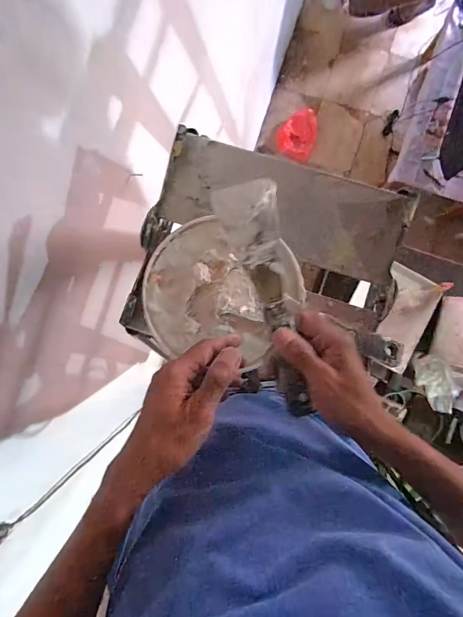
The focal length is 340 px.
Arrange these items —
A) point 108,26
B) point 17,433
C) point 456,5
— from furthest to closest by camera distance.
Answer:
point 456,5, point 17,433, point 108,26

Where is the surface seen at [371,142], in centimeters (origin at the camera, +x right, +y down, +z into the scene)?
(86.2, -102.0, 209.0)

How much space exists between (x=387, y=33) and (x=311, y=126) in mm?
696

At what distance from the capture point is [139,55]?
20.04 inches

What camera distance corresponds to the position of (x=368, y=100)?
7.121 ft

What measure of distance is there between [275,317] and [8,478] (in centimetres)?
53.5

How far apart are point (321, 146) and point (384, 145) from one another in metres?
0.38

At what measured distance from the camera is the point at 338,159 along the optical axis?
213.4 cm

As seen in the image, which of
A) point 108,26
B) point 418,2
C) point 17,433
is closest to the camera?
point 108,26

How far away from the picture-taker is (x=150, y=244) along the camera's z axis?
39.8 cm

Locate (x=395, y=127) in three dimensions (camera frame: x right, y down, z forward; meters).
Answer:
(0.986, -1.090, 2.045)

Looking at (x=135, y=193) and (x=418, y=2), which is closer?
(x=135, y=193)

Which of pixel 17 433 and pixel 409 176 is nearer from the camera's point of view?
pixel 17 433

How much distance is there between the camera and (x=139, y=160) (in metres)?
0.61

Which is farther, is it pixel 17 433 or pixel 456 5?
pixel 456 5

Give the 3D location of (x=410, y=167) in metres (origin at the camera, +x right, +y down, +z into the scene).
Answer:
(0.925, -0.729, 1.760)

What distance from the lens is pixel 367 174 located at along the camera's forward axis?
213.5 cm

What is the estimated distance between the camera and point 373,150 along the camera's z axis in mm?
2094

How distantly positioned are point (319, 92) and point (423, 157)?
88.9cm

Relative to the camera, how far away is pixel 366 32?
2.06m

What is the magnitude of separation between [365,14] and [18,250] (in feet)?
8.36

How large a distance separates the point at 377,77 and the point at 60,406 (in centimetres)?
253.9

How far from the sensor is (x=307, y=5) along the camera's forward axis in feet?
6.61
